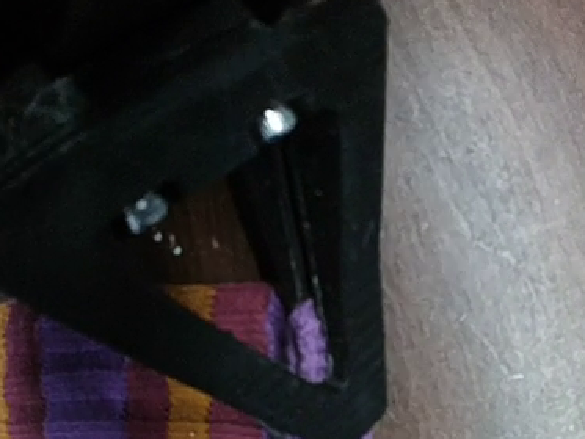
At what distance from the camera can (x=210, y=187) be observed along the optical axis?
0.125m

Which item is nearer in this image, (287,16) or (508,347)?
(287,16)

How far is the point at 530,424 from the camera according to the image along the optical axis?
10.4 cm

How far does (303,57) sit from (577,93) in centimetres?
8.9

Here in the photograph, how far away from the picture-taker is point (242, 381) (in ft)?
0.254

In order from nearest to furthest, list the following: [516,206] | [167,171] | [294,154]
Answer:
1. [167,171]
2. [294,154]
3. [516,206]

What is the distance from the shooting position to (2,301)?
0.126m

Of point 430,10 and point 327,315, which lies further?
point 430,10

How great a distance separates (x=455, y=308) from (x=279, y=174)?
4.9 cm

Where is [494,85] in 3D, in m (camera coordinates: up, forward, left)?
(0.034, 0.123, -0.050)

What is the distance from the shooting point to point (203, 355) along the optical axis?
0.071 meters

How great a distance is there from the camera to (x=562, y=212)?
11.4 cm

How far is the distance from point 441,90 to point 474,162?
0.020 meters

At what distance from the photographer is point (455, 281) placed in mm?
113

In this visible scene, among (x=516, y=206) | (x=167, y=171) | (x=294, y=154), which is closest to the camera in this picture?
(x=167, y=171)

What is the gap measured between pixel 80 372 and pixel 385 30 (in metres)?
0.096

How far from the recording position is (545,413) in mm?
104

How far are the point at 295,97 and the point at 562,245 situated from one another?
78 mm

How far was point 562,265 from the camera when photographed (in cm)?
11.1

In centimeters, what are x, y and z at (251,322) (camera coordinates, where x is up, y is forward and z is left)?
(-2.2, 11.1, 0.9)

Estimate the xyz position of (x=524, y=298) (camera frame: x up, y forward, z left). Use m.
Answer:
(-0.017, 0.110, -0.052)

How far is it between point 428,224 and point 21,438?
0.362ft
